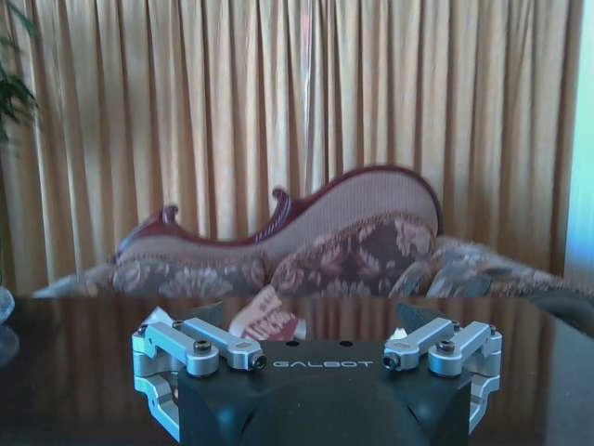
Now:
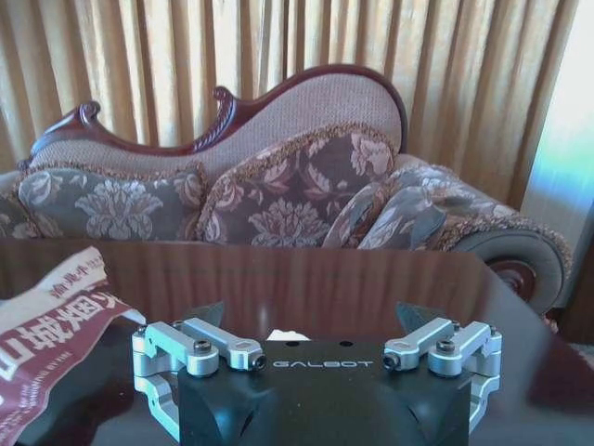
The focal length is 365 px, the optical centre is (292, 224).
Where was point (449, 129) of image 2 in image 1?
[480, 213]
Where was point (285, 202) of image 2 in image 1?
[340, 282]
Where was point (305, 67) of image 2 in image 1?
[345, 169]
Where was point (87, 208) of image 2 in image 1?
[168, 292]
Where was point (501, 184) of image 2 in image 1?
[540, 259]
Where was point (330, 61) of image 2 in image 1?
[366, 163]
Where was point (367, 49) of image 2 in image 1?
[397, 151]
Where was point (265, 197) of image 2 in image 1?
[323, 278]
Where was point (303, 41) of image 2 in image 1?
[341, 147]
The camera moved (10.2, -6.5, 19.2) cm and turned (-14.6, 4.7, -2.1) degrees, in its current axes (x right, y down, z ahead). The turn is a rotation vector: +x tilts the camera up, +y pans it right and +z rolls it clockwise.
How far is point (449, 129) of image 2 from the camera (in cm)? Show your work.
Match in image 1: (480, 213)
Lens distortion: small
Corrected for the turn = (480, 213) rotated by (14.6, -4.7, 2.1) degrees = (452, 126)
Shift in x = 452 - 449 = 3 px, too small to triangulate
Depth ≈ 215.9 cm
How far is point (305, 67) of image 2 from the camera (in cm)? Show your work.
Match in image 1: (345, 169)
Lens distortion: small
Corrected for the turn = (345, 169) rotated by (14.6, -4.7, 2.1) degrees = (321, 70)
Shift in x = 321 - 305 = 16 px
Pixels from centre = 321 - 292 = 29 px
Depth = (focal length · move right - pixels from centre · move ahead) / shift = (365 · 10.2 - 29 · 19.2) / 16 = (3723 - 556.8) / 16 = 3166.2 / 16 = 197.9 cm
